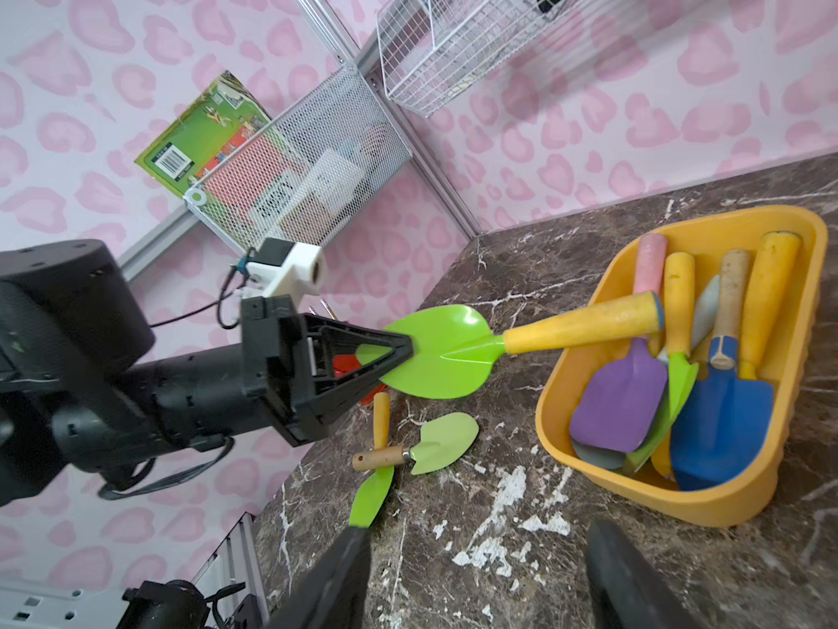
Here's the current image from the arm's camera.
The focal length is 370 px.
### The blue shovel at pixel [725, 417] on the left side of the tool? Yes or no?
no

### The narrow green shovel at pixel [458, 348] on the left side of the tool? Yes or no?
yes

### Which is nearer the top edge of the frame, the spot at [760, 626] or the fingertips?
the fingertips

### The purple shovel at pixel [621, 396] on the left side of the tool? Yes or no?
no

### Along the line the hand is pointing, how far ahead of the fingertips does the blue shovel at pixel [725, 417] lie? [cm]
roughly 14.9 cm

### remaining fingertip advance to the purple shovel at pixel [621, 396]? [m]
roughly 0.200 m

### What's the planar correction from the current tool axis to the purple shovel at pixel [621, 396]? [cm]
right 12.6 cm, down 9.8 cm

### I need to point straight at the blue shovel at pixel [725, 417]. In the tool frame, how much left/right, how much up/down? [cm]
right 17.7 cm, down 7.8 cm

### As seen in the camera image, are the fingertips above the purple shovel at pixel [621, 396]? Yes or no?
no

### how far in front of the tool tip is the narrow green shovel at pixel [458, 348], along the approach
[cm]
roughly 18.5 cm

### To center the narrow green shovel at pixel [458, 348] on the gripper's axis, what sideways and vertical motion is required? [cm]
left 1.1 cm, down 4.7 cm

